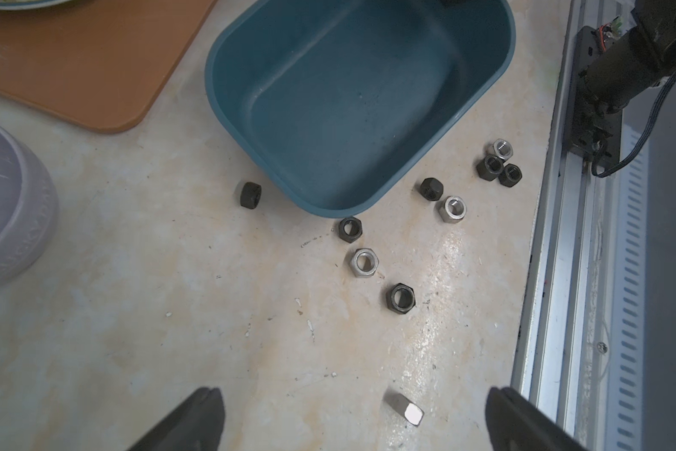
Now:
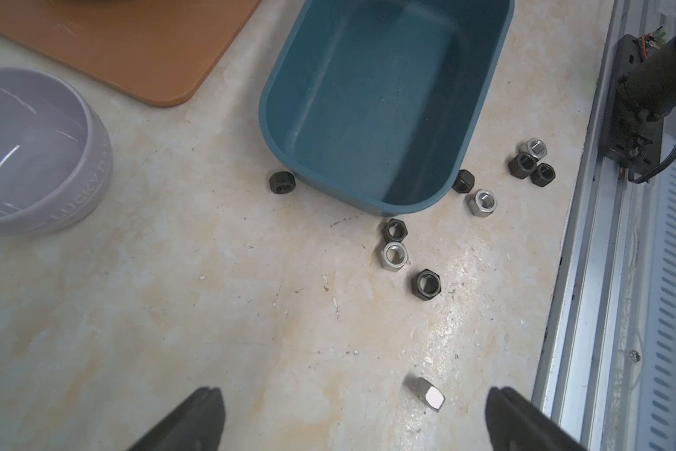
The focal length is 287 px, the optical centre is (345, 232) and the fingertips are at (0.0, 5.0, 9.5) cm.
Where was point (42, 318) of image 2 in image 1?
out of view
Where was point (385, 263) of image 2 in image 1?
[357, 272]
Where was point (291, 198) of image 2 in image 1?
[258, 221]
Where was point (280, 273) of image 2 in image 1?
[251, 302]
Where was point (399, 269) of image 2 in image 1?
[371, 277]
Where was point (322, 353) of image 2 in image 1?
[299, 379]
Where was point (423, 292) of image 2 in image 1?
[398, 307]
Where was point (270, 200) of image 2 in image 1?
[236, 226]
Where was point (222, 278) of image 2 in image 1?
[190, 313]
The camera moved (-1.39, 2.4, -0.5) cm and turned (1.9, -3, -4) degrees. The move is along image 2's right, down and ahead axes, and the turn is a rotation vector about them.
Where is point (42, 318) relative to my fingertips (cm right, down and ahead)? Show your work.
Match in image 1: out of view, so can't triangulate
Estimated depth ≈ 21.4 cm
Right of the camera ≈ -22.7 cm
Down from the camera ≈ 5.9 cm
From the fingertips = (right, down, depth) - fingertips = (-22.7, 5.9, 21.4) - (0.0, 5.0, 9.5) = (-22.7, 0.9, 11.9) cm
Is that point where the fingertips would close? no
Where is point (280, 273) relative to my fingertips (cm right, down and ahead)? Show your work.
Match in image 1: (251, 302)
Lens distortion: small, but non-square pixels can throw off triangulation
Estimated depth ≈ 24.8 cm
Right of the camera ≈ -5.6 cm
Down from the camera ≈ 3.3 cm
From the fingertips = (right, down, depth) - fingertips = (-5.6, 3.3, 24.8) - (0.0, 5.0, 9.5) = (-5.6, -1.7, 15.3) cm
Is that point where the fingertips would close? no
